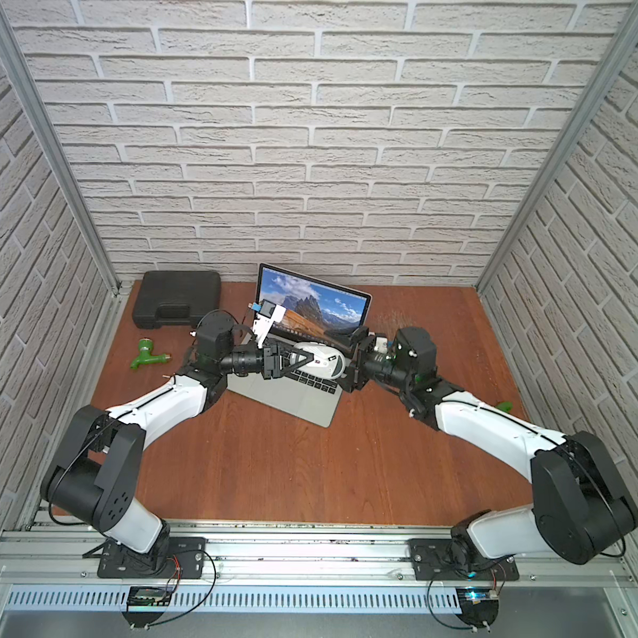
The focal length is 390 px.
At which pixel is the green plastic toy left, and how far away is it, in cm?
(146, 355), 104.3 cm
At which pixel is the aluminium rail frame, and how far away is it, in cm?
(297, 568), 75.2 cm
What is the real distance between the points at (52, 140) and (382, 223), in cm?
85.1
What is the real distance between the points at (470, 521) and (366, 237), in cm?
75.6
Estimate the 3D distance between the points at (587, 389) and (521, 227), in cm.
46.1
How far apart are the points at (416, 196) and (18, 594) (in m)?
1.243
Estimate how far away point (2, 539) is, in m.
0.786
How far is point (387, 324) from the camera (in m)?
1.143
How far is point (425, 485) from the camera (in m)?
0.854
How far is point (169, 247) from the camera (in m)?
1.162
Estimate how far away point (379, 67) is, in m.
0.793
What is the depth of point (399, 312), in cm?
116.7
